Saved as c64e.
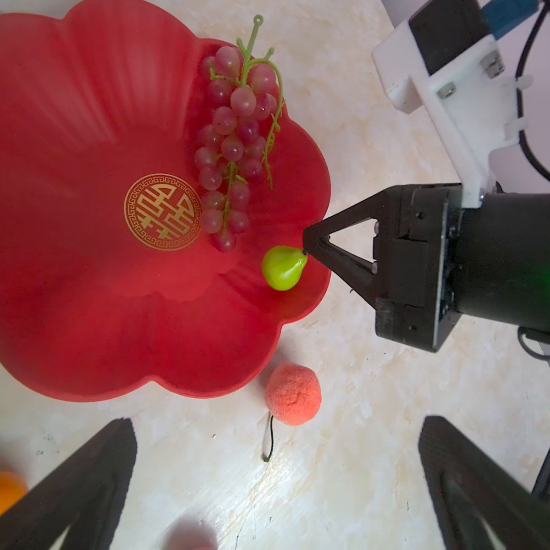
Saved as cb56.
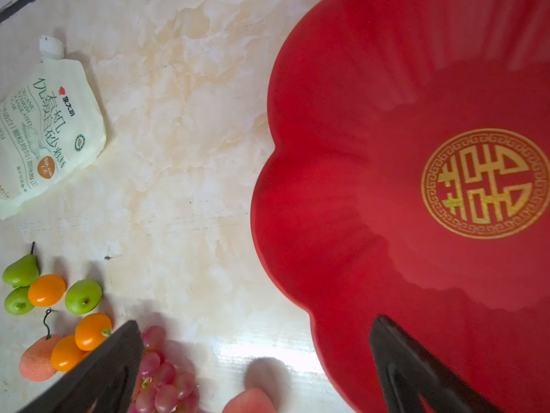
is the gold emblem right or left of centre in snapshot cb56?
right
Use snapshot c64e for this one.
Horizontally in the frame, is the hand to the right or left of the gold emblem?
right
